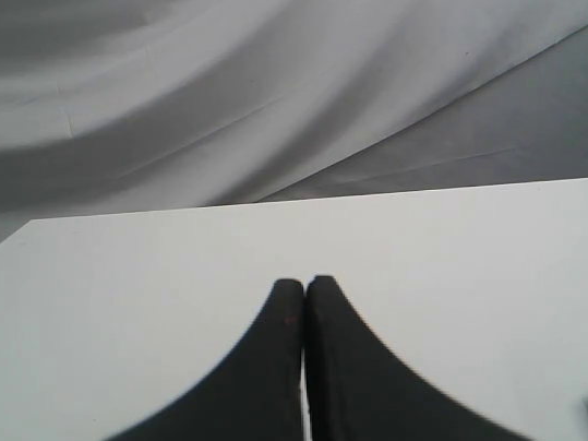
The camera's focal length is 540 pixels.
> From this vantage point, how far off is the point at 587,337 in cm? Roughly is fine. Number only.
38
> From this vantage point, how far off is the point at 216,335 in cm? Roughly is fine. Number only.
45
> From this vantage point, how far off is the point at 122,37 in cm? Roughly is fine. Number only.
108
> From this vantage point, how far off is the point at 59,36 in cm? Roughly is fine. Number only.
107
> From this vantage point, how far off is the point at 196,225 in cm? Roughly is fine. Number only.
62
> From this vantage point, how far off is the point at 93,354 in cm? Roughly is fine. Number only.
45
